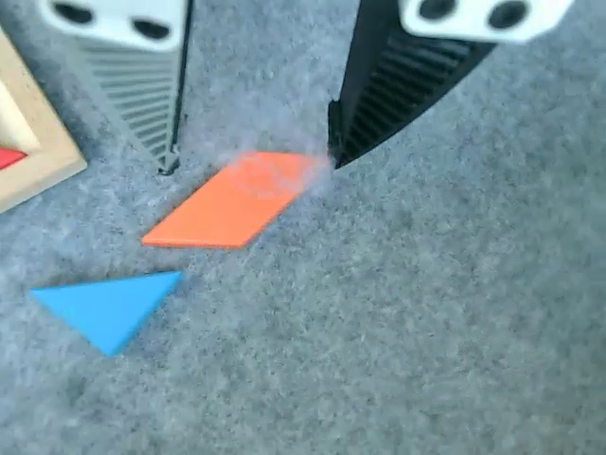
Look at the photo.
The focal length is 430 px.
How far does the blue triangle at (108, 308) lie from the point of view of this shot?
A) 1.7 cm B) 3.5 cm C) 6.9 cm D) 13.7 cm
D)
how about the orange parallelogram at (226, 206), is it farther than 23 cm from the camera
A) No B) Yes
A)
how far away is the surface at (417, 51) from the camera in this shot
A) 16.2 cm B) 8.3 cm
B)
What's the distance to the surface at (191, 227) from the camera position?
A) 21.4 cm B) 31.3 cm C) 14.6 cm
C)
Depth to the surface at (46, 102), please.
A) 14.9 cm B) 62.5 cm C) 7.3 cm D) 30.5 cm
A)
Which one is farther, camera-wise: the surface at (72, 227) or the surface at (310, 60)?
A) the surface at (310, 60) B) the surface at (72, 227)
A)
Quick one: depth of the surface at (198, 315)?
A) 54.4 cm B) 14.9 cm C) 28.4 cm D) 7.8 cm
B)
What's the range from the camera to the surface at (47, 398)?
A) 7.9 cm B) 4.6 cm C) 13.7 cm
C)
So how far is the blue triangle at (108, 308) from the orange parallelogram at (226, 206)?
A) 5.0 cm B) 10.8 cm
A)
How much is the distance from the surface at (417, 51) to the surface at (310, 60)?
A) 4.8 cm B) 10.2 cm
B)
